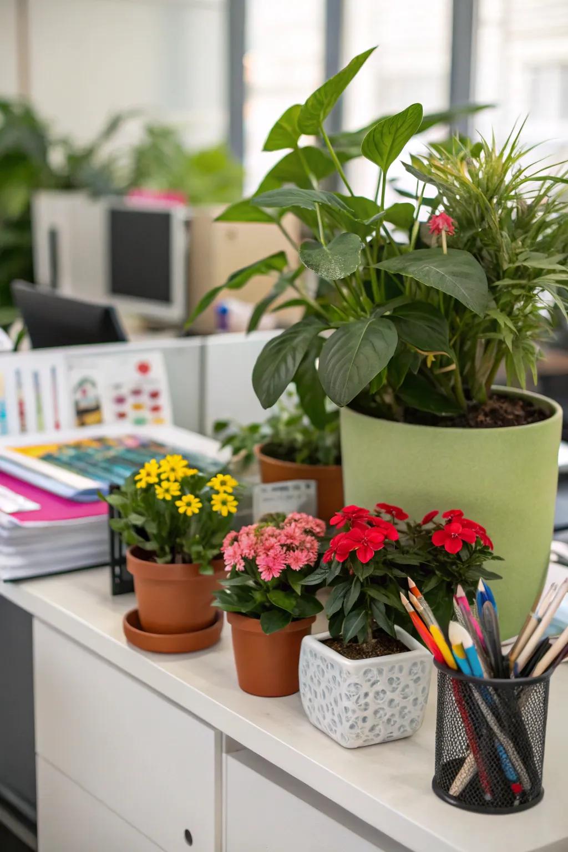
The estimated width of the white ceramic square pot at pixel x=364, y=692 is 0.11 metres.
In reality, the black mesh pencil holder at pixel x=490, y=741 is 0.09 metres wide.
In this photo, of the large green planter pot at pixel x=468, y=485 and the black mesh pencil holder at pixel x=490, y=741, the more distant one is the large green planter pot.
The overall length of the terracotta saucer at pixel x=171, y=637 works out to 0.10 metres.
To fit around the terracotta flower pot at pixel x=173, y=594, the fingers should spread 0.10 metres.
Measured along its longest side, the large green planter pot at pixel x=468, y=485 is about 0.24 metres.
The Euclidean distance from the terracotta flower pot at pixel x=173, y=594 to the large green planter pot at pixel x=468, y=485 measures 0.32 metres.
